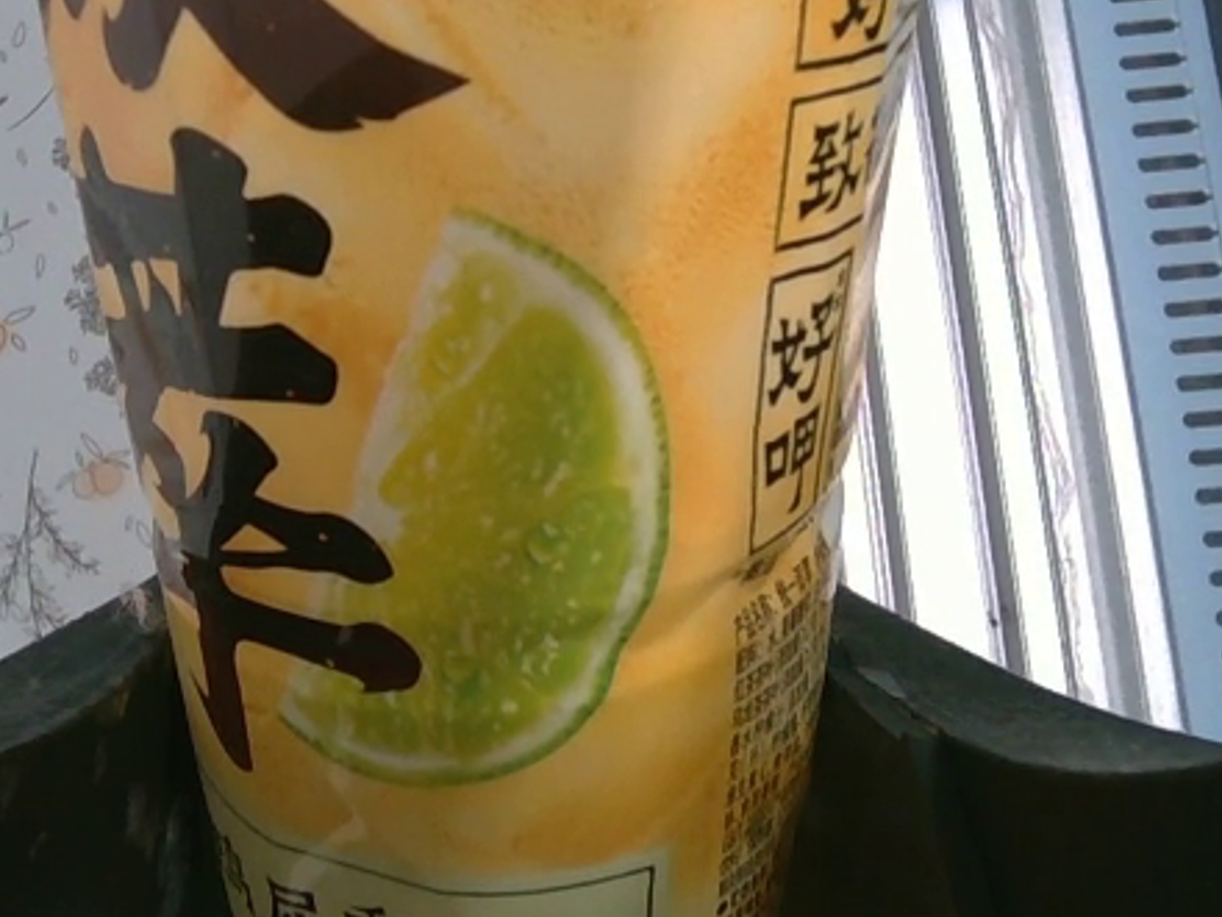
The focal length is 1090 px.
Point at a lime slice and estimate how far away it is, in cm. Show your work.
Location: (512, 498)
Opposite edges: (358, 474), (660, 571)
Apparent size = sqrt((660 - 358)^2 + (571 - 474)^2) = 317 px
Actual size: about 1.9 cm
Depth = focal length * actual size / apparent size = 1090 * 1.9 / 317 = 6.5 cm
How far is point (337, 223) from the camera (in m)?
0.058
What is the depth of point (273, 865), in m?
0.083
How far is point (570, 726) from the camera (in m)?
0.071
